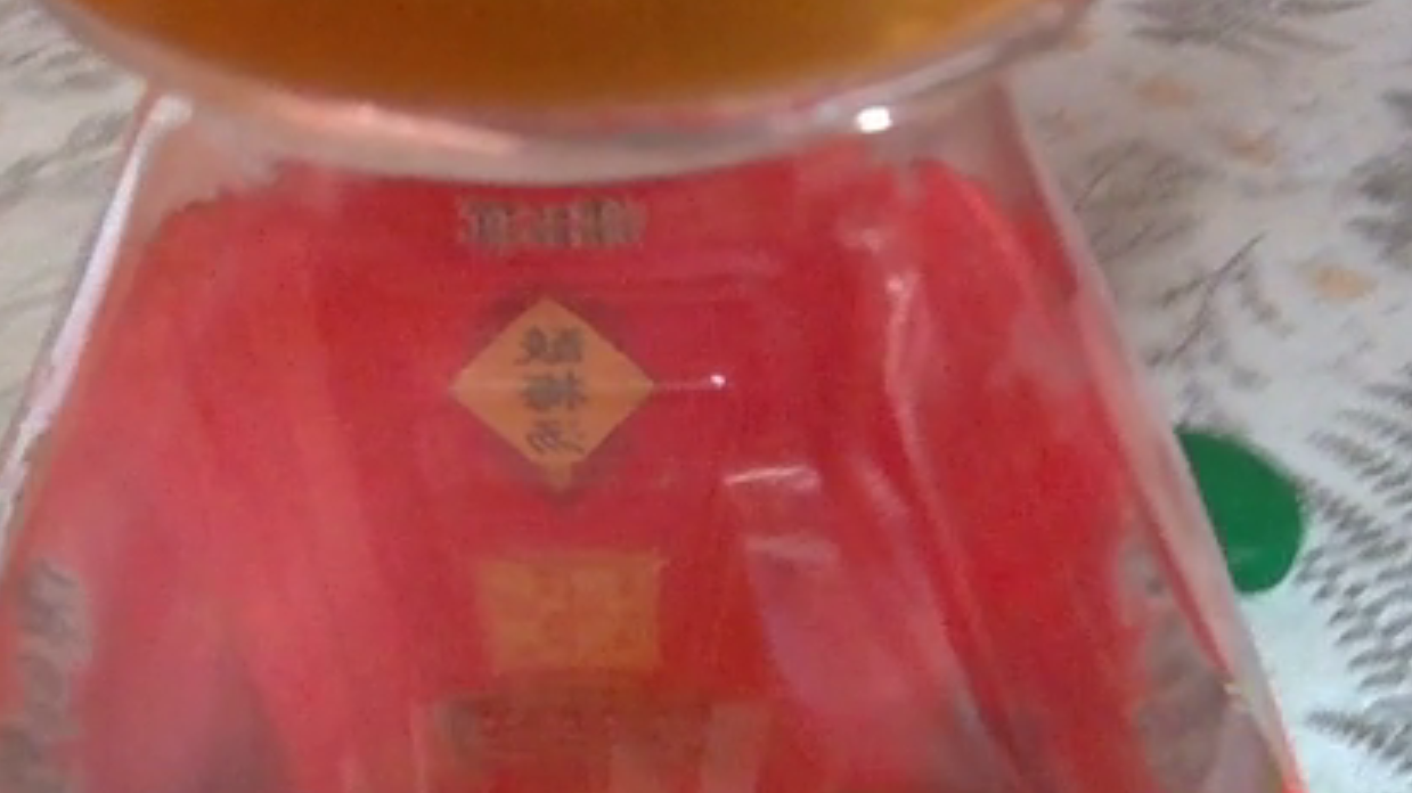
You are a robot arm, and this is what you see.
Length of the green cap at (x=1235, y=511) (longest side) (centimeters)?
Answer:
3.4 cm
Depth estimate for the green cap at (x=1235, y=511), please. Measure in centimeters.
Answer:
28.9 cm
